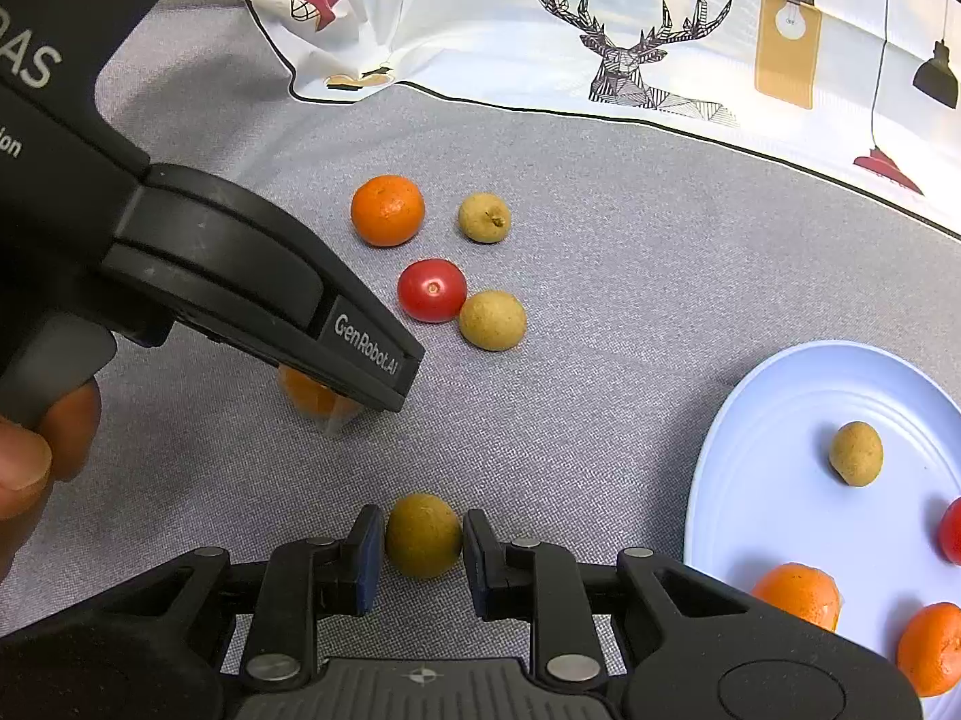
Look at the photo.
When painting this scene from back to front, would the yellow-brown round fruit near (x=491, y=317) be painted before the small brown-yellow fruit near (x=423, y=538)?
Yes
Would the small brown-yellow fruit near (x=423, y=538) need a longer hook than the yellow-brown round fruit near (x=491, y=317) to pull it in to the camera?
No
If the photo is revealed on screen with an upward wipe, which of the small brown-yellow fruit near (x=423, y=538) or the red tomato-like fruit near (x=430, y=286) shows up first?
The small brown-yellow fruit
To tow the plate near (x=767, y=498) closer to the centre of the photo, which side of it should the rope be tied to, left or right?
Left
